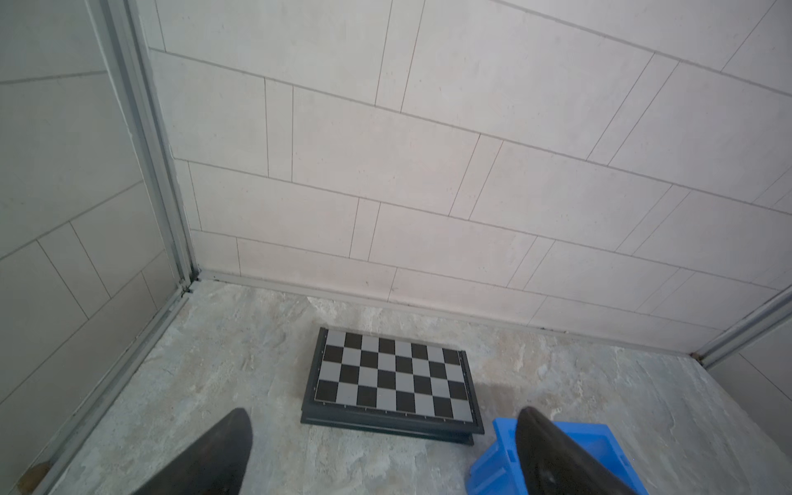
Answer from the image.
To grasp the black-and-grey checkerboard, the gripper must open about 10.1 cm.
